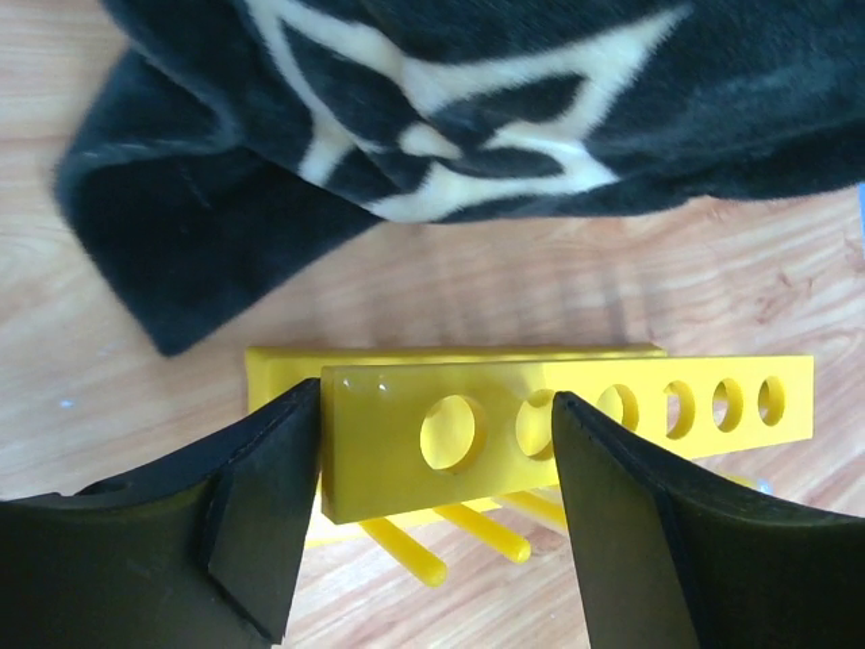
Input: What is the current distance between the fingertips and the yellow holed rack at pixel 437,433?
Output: 11 mm
